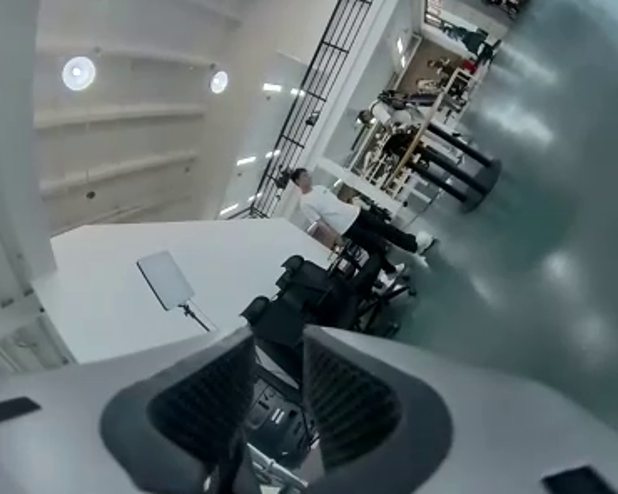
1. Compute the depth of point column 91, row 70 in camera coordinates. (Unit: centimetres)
240.3 centimetres
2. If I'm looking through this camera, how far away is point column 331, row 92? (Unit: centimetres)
551.1 centimetres
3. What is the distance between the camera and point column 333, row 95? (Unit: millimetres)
5534 millimetres
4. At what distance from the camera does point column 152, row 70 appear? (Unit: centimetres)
416.9 centimetres
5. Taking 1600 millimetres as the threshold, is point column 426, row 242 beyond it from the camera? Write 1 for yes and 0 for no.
1
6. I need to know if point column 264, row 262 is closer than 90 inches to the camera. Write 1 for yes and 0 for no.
0
